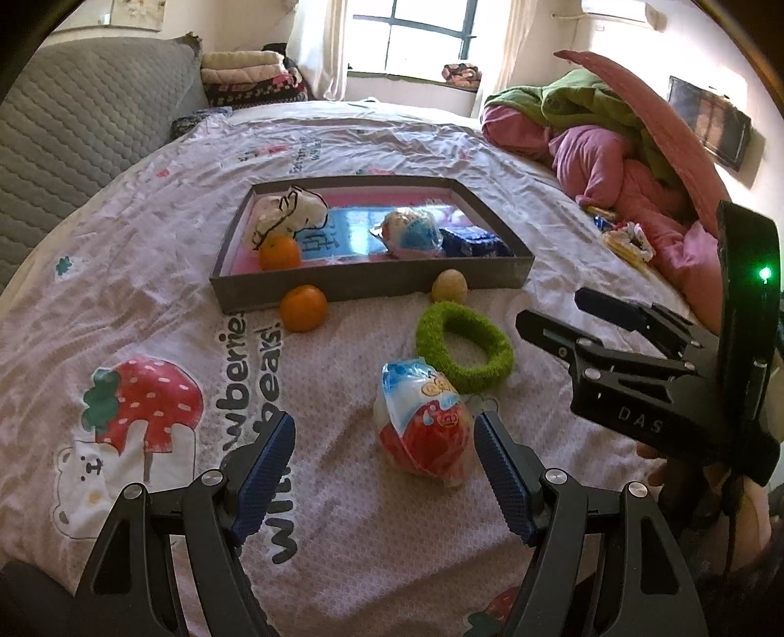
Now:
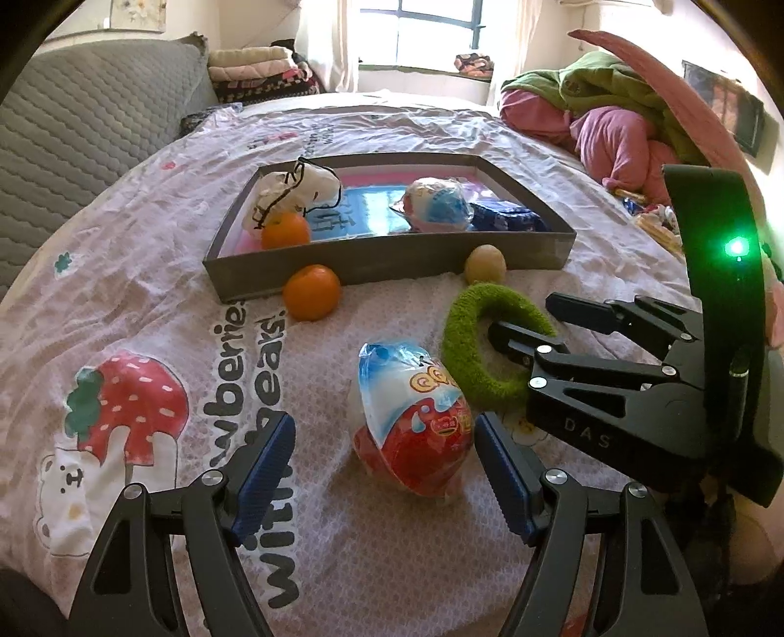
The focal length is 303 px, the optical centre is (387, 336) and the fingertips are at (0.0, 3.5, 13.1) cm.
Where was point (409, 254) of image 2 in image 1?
[385, 277]
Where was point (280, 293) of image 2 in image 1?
[275, 307]
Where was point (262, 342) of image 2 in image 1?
[263, 349]
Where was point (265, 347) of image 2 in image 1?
[267, 354]
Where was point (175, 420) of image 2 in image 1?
[191, 413]
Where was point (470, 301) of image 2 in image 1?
[435, 319]
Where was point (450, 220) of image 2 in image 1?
[421, 247]
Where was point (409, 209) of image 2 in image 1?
[387, 236]
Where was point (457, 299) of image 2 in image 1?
[424, 317]
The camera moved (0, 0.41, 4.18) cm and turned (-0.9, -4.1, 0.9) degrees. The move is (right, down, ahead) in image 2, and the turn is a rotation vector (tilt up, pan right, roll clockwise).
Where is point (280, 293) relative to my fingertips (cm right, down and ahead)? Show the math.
Match in image 1: (275, 307)
Lens distortion: small
Without the rotation = (275, 307) rotated by (0.9, 4.1, -0.9) degrees = (298, 304)
Parallax in x = 298 − 280 = 18 px
Pixels from centre = 298 − 387 = -89 px
Depth = (focal length × move right − pixels from centre × move ahead) / parallax = (303 × 0 − (-89) × 4.18) / 18 = (0 − (-372.02)) / 18 = 372.02 / 18 = 20.7 cm
Right of the camera ≈ -7.7 cm
Down from the camera ≈ -3.1 cm
From the fingertips = (right, down, depth) − fingertips = (-7.7, -3.1, 20.7) − (0.0, 3.5, 13.1) = (-7.7, -6.6, 7.6) cm
Between the fingers? no
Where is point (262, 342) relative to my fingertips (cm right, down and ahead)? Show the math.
Match in image 1: (263, 349)
Lens distortion: small
Without the rotation = (263, 349) rotated by (0.9, 4.1, -0.9) degrees = (288, 346)
Parallax in x = 288 − 262 = 26 px
Pixels from centre = 288 − 387 = -99 px
Depth = (focal length × move right − pixels from centre × move ahead) / parallax = (303 × 0 − (-99) × 4.18) / 26 = (0 − (-413.82)) / 26 = 413.82 / 26 = 15.9 cm
Right of the camera ≈ -7.0 cm
Down from the camera ≈ 0.3 cm
From the fingertips = (right, down, depth) − fingertips = (-7.0, 0.3, 15.9) − (0.0, 3.5, 13.1) = (-7.0, -3.2, 2.8) cm
Between the fingers? no
